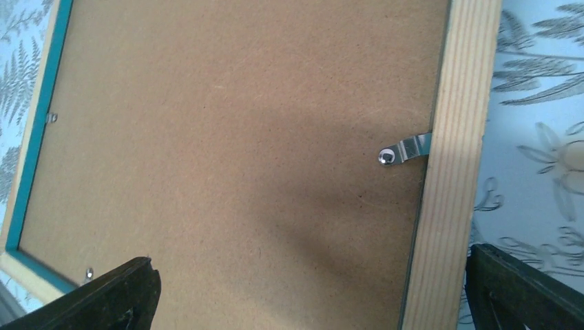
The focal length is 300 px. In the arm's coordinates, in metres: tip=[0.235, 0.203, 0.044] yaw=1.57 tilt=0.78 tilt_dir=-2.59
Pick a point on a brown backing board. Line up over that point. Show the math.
Brown backing board: at (232, 104)
Where the gripper would land: (332, 263)
Gap right in the picture ≈ -0.052 m
Gap up in the picture ≈ 0.078 m
Picture right, in the arm's axes = (cos(yaw), sin(yaw)) = (cos(1.57), sin(1.57)) = (0.001, 1.000)
Picture up, in the arm's axes = (-sin(yaw), cos(yaw)) = (-1.000, 0.001)
Move = gap right × picture right + gap up × picture up = -0.052 × (0.001, 1.000) + 0.078 × (-1.000, 0.001) = (-0.078, -0.052) m
New position = tip + move = (0.235, 0.203) + (-0.078, -0.052) = (0.157, 0.151) m
Length of the move = √((-0.078)² + (-0.052)²) = 0.094 m
Lined up to begin with (within 0.02 m)? 0.094 ≥ 0.02, so no
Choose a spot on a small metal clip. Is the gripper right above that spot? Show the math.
Small metal clip: at (412, 147)
Where the gripper would land: (332, 263)
Gap right in the picture ≈ 0.034 m
Gap up in the picture ≈ 0.043 m
Picture right, in the arm's axes = (cos(yaw), sin(yaw)) = (cos(1.57), sin(1.57)) = (0.001, 1.000)
Picture up, in the arm's axes = (-sin(yaw), cos(yaw)) = (-1.000, 0.001)
Move = gap right × picture right + gap up × picture up = 0.034 × (0.001, 1.000) + 0.043 × (-1.000, 0.001) = (-0.043, 0.034) m
New position = tip + move = (0.235, 0.203) + (-0.043, 0.034) = (0.192, 0.237) m
Length of the move = √((-0.043)² + 0.034²) = 0.055 m
Lined up (within 0.02 m)? 0.055 ≥ 0.02, so no
